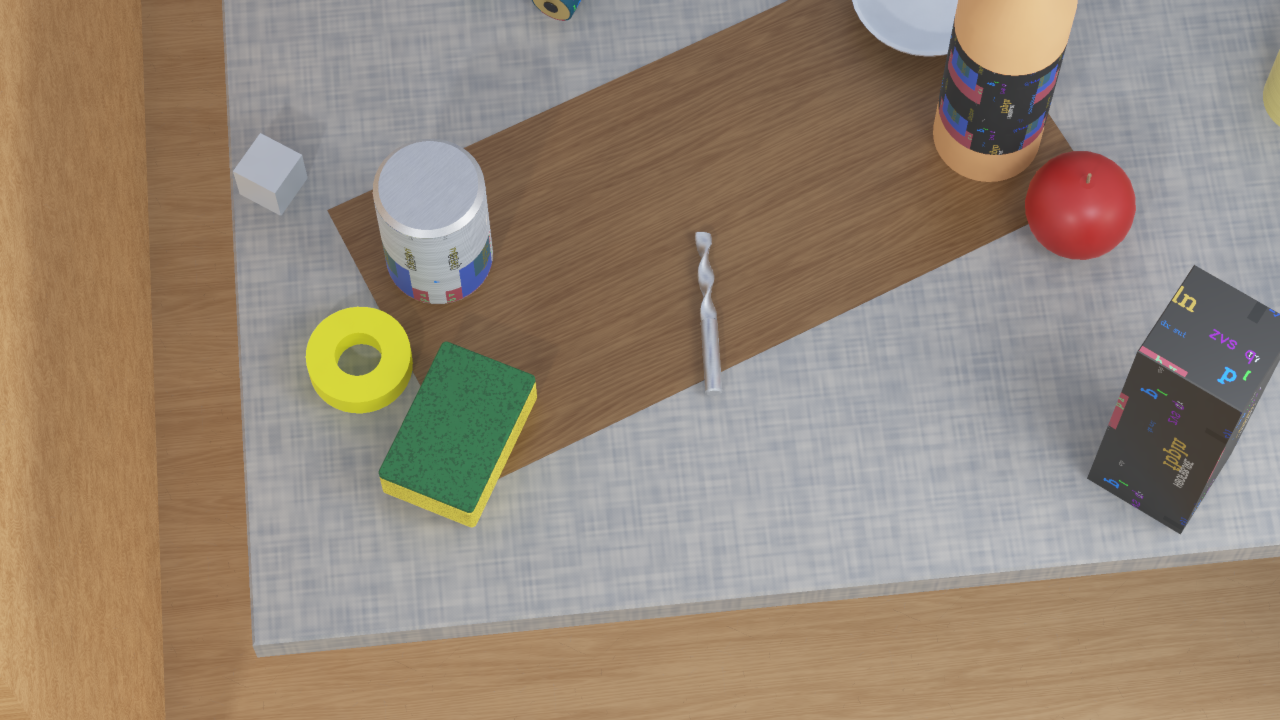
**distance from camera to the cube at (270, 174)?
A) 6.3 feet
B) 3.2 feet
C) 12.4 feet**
A

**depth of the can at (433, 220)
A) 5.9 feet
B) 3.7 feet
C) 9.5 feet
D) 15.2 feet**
A

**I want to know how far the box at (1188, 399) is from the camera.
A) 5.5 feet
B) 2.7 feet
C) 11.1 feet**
A

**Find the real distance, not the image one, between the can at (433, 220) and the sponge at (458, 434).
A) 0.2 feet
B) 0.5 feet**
B

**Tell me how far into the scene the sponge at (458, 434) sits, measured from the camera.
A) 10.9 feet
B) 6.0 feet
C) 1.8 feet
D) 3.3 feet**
B

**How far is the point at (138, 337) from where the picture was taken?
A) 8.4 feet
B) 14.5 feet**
A

